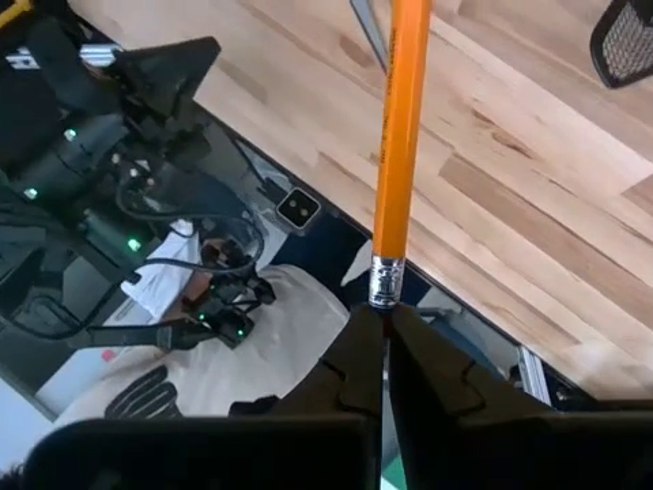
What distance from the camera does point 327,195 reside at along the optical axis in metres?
0.538

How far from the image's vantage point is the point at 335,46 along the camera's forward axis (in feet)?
1.089

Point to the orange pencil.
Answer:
(400, 136)

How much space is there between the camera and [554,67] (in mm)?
232

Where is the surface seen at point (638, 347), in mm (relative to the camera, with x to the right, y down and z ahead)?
(275, 90, 373)

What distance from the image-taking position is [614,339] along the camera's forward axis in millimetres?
386

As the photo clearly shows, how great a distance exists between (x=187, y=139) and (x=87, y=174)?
83mm

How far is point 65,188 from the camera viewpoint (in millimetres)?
361

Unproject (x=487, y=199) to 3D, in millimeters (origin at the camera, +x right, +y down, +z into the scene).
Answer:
(131, -37, 352)

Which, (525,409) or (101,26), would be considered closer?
(525,409)

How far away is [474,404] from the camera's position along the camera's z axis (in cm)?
5.9

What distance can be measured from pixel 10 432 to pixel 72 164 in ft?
10.783

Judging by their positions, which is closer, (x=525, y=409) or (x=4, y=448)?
(x=525, y=409)

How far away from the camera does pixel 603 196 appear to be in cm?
27.6

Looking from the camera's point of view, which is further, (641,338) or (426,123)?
(641,338)

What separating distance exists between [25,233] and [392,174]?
13.54 inches

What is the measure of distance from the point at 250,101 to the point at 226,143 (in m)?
0.122

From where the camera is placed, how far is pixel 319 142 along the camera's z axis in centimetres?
45.5
